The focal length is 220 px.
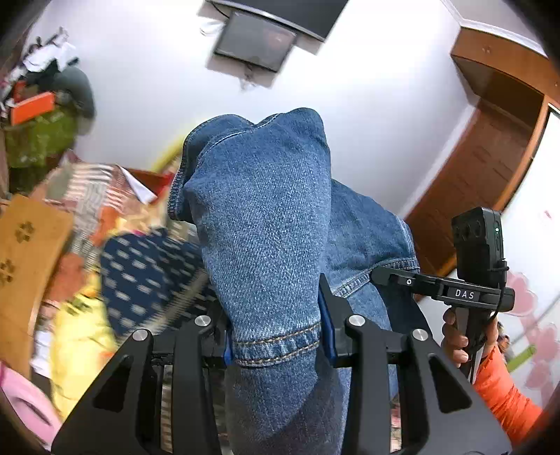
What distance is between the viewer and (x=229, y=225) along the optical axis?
98mm

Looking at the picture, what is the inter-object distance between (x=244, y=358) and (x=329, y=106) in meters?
1.487

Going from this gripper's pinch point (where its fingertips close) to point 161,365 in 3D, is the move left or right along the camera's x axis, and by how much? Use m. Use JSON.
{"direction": "left", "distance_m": 0.048}

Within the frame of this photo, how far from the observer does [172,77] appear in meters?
0.891

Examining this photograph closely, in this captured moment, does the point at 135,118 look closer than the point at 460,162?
Yes

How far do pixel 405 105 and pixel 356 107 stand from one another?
0.491m

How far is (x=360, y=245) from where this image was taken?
18.8 cm

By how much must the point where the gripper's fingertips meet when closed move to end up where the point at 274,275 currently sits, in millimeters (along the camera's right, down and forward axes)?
(-2, -14, -42)

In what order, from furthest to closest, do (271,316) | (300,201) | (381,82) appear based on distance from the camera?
(381,82) > (300,201) > (271,316)

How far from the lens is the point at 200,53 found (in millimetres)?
839

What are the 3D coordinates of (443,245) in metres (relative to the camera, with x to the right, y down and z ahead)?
(1.598, 0.198, 1.663)

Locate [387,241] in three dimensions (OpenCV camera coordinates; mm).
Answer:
(106, 16, 196)

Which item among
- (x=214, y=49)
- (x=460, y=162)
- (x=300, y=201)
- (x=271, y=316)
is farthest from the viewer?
(x=460, y=162)

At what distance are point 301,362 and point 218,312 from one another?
0.142 ft

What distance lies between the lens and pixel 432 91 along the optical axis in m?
1.231

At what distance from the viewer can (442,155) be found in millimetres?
1731

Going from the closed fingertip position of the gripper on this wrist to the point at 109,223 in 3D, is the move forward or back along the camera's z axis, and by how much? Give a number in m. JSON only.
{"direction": "forward", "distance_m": 0.443}

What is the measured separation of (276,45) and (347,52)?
48.2cm

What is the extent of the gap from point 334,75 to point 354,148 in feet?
1.973

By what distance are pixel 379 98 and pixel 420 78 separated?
0.490 metres

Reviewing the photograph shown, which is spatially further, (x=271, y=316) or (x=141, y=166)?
(x=141, y=166)

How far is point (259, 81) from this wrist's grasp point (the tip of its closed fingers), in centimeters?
127.9

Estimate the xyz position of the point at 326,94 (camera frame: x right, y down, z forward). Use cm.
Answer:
(29.4, -84.7, 118.7)

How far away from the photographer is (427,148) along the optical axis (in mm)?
1662

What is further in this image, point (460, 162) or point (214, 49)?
point (460, 162)

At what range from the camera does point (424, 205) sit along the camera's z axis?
193.8cm

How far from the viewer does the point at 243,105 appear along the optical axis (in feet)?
3.741
